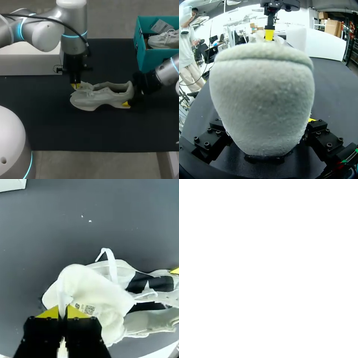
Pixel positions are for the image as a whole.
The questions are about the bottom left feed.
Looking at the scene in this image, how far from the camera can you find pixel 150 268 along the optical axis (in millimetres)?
218

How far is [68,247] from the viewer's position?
182mm

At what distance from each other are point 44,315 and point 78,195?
18.0 cm

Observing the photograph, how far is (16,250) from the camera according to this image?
167 mm

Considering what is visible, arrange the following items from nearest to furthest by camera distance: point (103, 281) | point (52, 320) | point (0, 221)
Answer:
1. point (52, 320)
2. point (103, 281)
3. point (0, 221)

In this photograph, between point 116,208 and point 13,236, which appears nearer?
point 13,236

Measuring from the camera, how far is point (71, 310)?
98mm

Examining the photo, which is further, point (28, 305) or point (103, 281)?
point (28, 305)

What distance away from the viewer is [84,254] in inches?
7.43

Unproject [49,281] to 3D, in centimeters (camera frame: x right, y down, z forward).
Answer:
(-6.3, 2.2, 18.6)

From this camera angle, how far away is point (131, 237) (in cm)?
20.0

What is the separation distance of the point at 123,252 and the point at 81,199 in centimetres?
11.2

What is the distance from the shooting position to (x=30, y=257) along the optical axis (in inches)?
6.84

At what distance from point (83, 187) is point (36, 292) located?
0.642 ft

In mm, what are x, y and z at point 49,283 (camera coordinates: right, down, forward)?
(-64, 25, 186)

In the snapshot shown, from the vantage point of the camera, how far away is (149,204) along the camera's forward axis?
0.652ft

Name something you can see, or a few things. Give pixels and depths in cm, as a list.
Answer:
- tongue [90,294]: 12.9 cm
